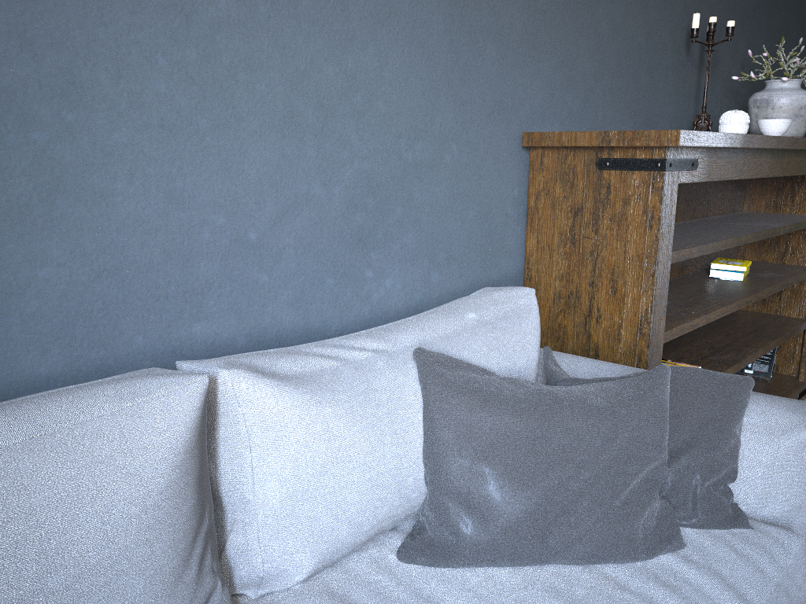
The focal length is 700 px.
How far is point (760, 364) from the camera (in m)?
3.269
